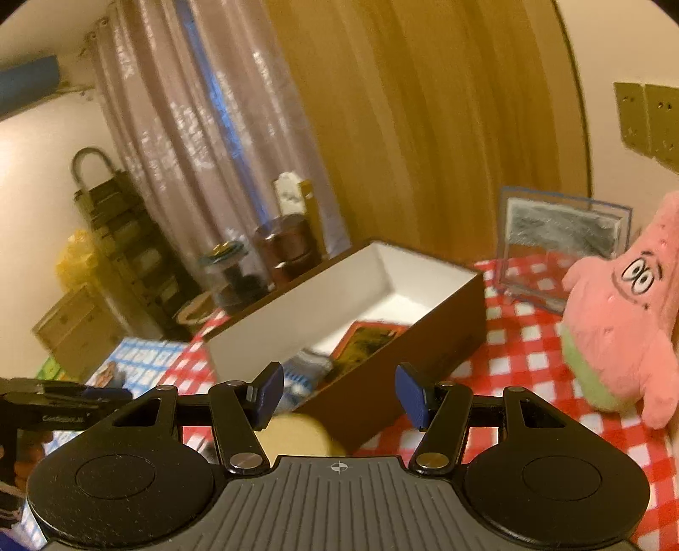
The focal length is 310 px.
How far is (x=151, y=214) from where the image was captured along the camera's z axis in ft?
6.649

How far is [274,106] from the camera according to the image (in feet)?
4.252

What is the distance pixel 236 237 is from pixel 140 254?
2.769ft

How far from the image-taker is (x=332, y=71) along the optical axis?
1.505 feet

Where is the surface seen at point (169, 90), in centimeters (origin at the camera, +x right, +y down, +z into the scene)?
(-96.7, -116.6, 135.2)

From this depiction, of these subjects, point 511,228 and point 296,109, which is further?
point 296,109

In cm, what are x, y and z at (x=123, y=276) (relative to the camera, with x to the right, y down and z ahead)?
(-146.2, -11.3, 180.2)

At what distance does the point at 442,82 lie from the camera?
41.8cm

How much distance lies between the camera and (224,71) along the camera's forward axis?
1.247 metres

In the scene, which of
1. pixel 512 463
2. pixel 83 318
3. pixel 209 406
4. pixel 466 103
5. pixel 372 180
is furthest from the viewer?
pixel 83 318

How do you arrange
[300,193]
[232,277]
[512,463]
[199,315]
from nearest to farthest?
[512,463], [232,277], [300,193], [199,315]

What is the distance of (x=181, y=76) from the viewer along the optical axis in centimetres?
128.1

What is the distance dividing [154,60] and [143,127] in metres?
0.460

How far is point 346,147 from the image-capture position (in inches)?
21.31

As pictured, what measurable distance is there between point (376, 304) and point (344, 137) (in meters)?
0.316

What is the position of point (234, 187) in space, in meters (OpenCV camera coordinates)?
(-0.563, -0.573, 1.594)

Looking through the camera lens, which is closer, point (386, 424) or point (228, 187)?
point (386, 424)

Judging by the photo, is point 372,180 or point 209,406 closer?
point 209,406

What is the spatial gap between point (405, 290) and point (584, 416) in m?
0.368

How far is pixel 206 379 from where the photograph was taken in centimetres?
54.7

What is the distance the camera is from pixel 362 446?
0.350 meters

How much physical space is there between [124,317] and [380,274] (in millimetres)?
1922

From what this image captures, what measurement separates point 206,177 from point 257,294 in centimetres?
135.2
